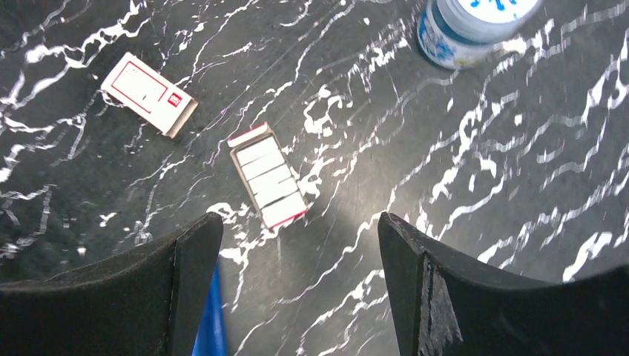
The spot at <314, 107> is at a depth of 28cm.
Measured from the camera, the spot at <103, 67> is 28cm away.
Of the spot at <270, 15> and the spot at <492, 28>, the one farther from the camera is the spot at <270, 15>.
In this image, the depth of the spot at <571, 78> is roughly 27cm.
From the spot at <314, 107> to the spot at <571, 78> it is 22cm.
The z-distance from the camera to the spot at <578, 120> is 27cm.
